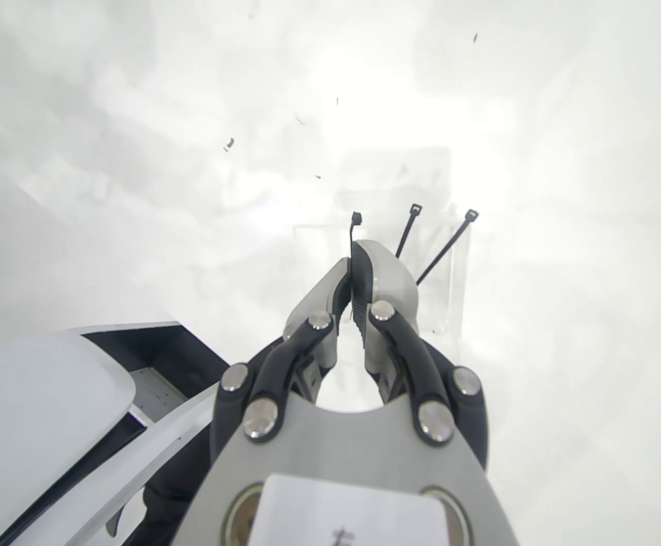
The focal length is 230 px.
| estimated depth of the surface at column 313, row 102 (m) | 0.149 |
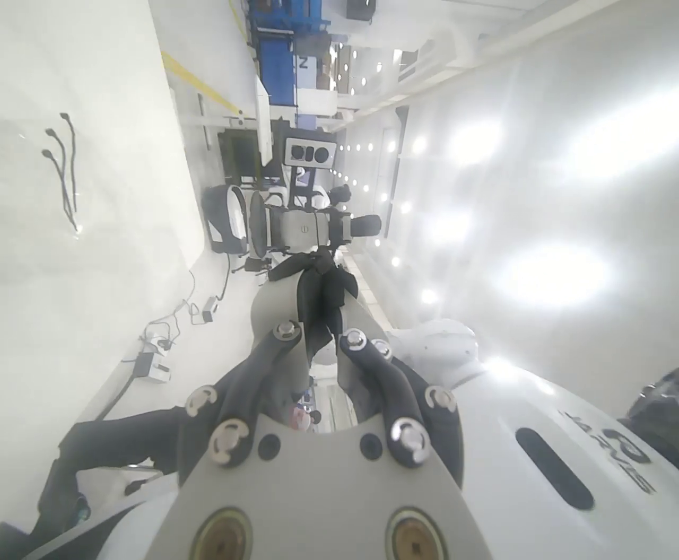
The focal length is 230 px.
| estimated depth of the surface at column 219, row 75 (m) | 2.825 |
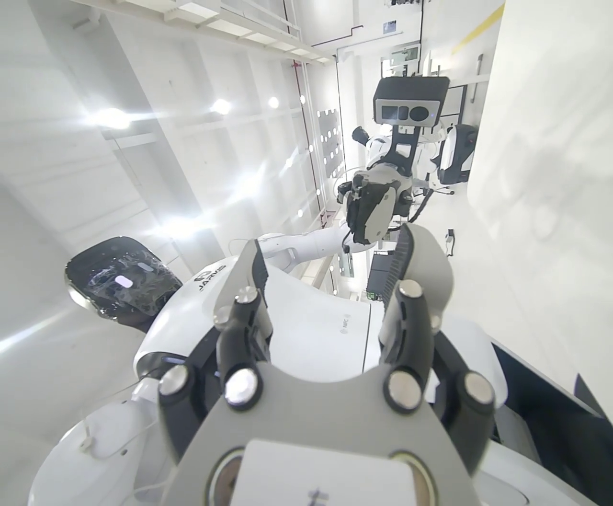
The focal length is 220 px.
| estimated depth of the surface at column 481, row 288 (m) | 2.244 |
